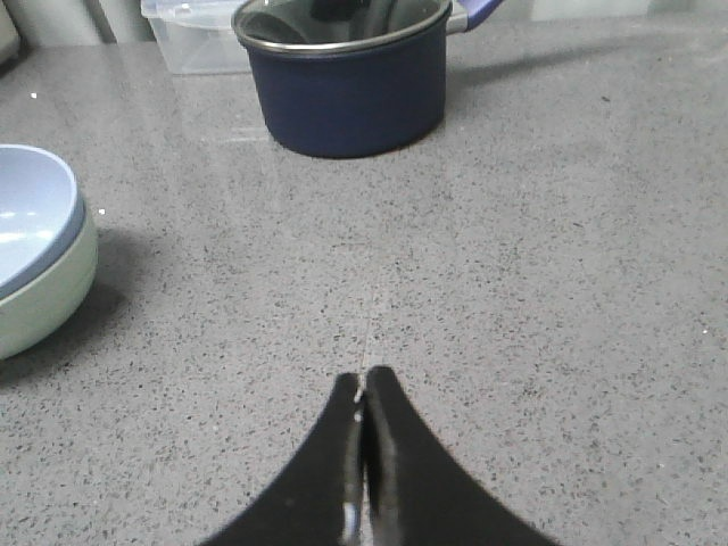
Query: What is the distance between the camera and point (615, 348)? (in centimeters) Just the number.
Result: 28.3
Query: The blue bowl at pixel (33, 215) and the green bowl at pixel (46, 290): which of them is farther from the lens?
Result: blue bowl
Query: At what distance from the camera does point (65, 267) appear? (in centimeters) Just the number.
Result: 29.6
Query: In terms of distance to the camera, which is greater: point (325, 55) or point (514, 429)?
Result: point (325, 55)
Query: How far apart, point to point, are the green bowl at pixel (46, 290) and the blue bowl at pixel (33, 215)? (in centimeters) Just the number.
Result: 10.1
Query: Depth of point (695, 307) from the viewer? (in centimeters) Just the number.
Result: 29.7
